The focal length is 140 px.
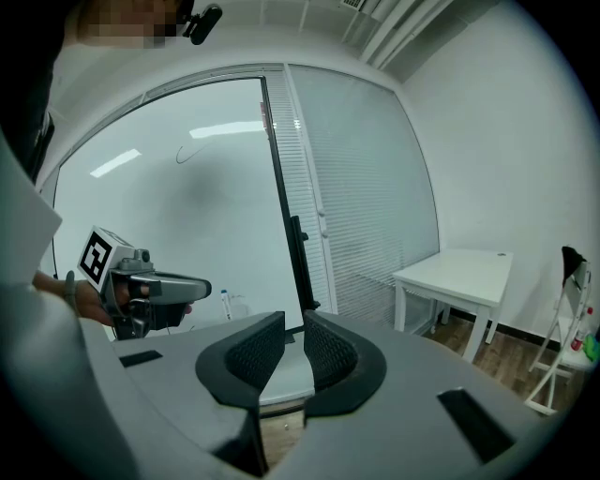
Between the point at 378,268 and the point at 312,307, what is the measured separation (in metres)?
0.592

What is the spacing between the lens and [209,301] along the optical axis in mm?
319

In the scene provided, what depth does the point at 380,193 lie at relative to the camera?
30.42 inches

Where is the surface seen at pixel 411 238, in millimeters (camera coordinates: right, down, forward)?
(780, -9, 840)

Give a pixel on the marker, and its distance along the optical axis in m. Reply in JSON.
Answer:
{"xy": [226, 301], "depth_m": 0.331}

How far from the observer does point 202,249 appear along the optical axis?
0.318 m

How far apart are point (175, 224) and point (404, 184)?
4.057ft

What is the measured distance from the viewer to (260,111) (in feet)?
1.141

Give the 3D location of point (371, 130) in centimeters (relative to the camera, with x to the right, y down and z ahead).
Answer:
(49.5, -74.8, 76.6)

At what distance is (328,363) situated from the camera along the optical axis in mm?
70

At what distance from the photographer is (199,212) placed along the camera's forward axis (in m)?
0.316

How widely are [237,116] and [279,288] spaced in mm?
527

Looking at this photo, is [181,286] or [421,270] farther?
[421,270]

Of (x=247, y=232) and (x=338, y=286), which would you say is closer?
(x=247, y=232)

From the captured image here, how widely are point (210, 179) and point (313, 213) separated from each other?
46.8 cm

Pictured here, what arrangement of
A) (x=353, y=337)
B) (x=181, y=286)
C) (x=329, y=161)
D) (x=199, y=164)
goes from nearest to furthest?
1. (x=353, y=337)
2. (x=181, y=286)
3. (x=199, y=164)
4. (x=329, y=161)

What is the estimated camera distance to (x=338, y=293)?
2.366ft

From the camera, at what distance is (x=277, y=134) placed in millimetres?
635
